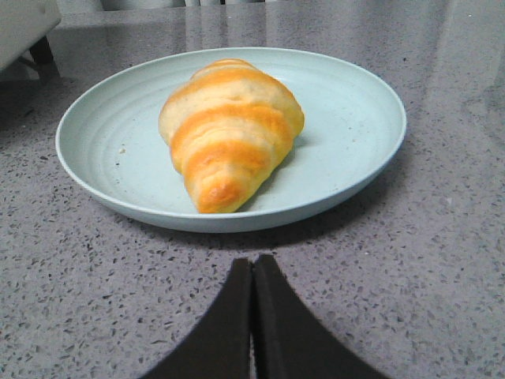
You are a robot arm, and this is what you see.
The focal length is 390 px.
quick check: the bread at pixel (230, 130) left or right of the tool tip Answer: Left
Is the pale green dish at pixel (348, 119) positioned to the left or right of the gripper in this frame? Answer: Right
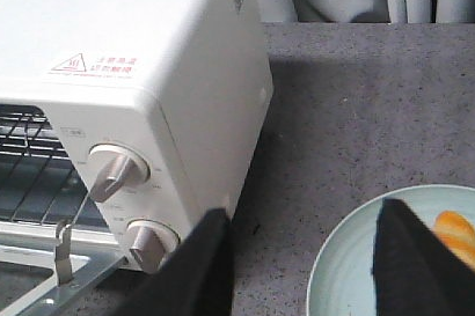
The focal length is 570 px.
quick check: the oven at pixel (104, 46) left or right of the tool tip Answer: Left
